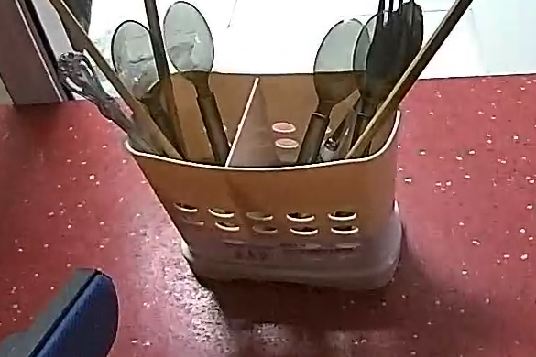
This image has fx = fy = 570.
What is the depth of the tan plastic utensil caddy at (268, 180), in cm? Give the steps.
Real size ≈ 14.5 cm
Endpoints: (147, 178), (395, 183)
Apparent size = √((395 − 147)² + (183 − 178)²) = 248 px
Depth = focal length × real size ÷ apparent size = 570 × 14.5 ÷ 248 = 33.3 cm
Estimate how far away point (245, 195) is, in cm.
31.2
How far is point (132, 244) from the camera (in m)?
0.415
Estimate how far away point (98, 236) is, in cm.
42.2
